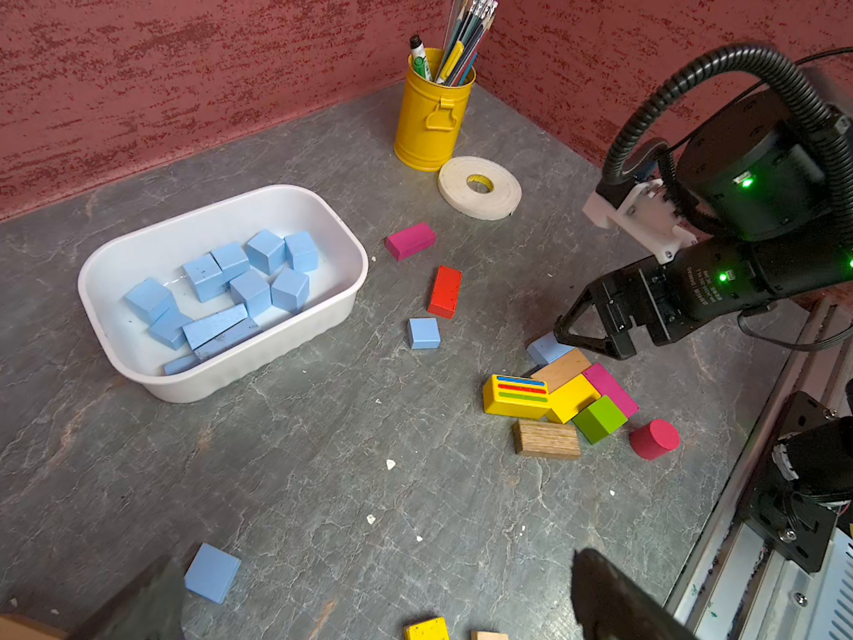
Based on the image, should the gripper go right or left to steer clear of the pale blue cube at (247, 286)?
Right
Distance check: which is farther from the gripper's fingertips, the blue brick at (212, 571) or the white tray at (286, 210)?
The white tray
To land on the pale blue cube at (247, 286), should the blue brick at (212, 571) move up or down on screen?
Up
